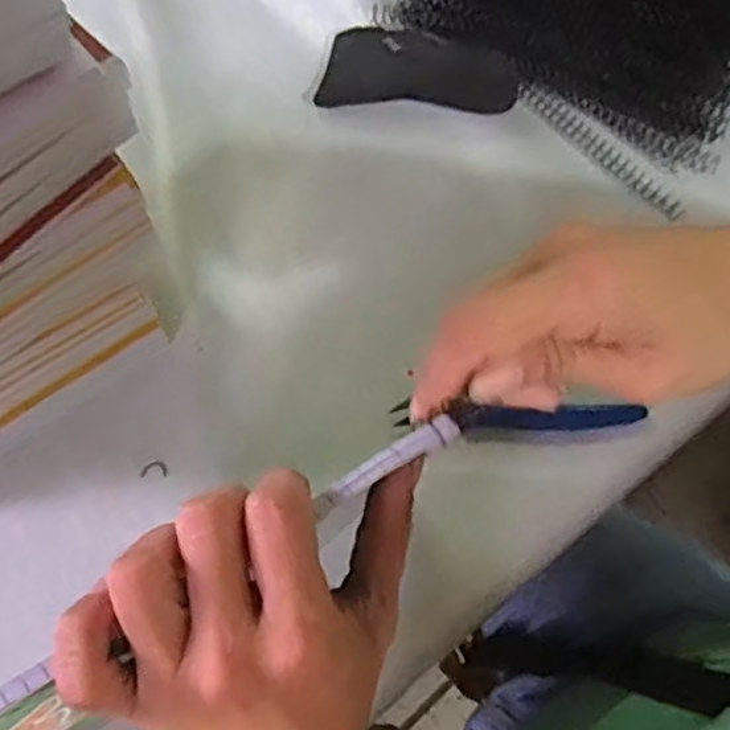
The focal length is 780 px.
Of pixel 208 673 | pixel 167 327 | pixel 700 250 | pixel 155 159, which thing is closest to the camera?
pixel 208 673

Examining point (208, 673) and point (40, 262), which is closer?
point (208, 673)

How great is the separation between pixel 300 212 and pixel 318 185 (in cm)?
2.0

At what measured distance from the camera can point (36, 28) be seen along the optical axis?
25.7 centimetres

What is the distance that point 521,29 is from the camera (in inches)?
18.58

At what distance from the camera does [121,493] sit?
0.390m

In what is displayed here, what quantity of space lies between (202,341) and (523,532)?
0.194 meters

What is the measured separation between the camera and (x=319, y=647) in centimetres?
22.3

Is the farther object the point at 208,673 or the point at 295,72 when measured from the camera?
the point at 295,72

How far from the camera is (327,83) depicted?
48.3 cm

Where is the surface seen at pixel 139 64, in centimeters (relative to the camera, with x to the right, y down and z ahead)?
(-14.5, -19.4, 50.4)

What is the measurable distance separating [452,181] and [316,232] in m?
0.083

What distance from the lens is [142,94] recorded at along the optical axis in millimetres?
496

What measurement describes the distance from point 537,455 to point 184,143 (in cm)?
27.6

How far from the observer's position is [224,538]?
0.732 feet

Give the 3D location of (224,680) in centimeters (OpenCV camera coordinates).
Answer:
(-3.9, 8.8, 21.9)

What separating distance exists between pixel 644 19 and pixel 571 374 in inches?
12.25

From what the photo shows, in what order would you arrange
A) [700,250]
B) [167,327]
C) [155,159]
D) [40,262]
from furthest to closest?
[155,159], [167,327], [40,262], [700,250]

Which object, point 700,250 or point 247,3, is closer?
point 700,250

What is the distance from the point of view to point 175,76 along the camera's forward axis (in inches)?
19.43

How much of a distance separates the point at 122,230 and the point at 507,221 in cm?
20.4

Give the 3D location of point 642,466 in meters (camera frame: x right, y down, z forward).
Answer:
(0.141, 0.051, 0.397)

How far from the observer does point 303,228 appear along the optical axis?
0.445 meters
